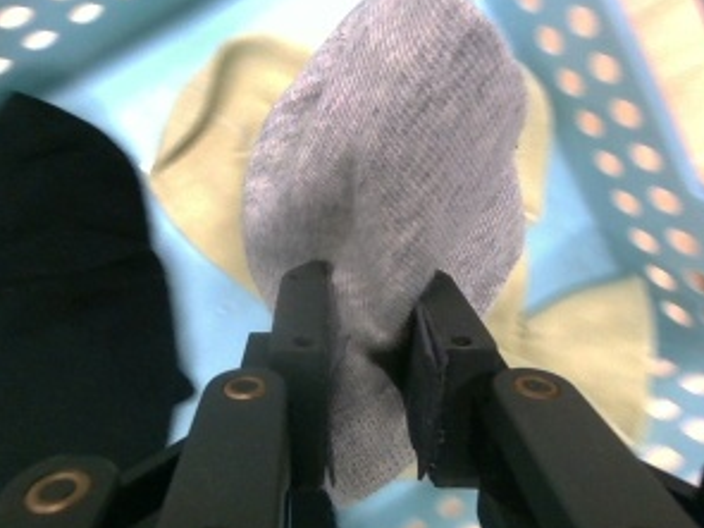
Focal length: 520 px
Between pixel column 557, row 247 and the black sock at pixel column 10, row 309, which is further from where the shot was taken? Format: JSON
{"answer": "pixel column 557, row 247"}
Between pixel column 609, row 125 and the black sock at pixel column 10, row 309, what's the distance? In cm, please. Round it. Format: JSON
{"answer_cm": 20}
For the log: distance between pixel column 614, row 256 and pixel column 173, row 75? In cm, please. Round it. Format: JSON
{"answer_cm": 17}
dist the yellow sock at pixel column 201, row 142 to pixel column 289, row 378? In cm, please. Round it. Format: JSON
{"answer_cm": 12}
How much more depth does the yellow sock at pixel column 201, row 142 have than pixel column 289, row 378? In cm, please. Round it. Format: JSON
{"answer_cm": 9}
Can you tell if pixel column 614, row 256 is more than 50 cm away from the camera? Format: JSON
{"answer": false}
